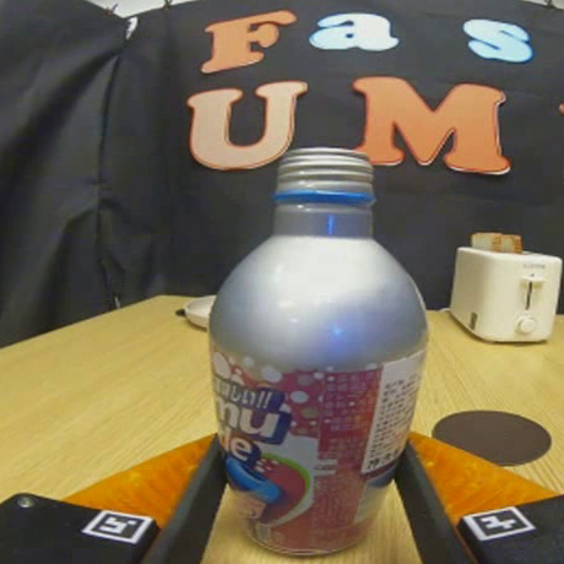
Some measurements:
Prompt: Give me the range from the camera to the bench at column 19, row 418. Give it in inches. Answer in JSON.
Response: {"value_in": 9}

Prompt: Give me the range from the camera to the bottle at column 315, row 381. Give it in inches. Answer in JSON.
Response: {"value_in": 4}

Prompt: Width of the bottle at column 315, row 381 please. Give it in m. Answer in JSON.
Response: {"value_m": 0.06}

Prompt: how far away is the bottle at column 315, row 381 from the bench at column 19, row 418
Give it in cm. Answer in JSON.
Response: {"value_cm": 27}

